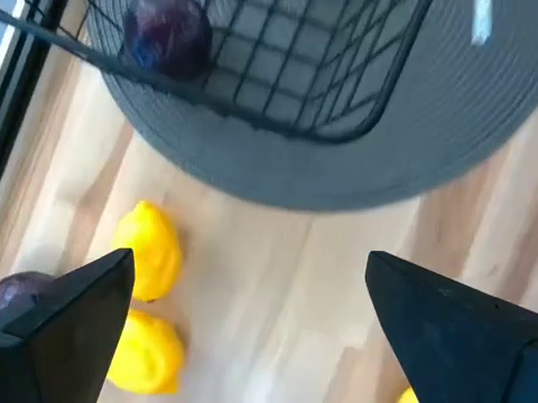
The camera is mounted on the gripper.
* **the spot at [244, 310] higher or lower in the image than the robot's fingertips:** lower
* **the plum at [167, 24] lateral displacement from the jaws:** 0.05 m to the left
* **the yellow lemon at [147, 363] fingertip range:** 0.17 m
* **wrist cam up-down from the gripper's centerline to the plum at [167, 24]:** 0.09 m up
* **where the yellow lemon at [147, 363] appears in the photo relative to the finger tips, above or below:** below
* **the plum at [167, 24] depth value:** 0.24 m
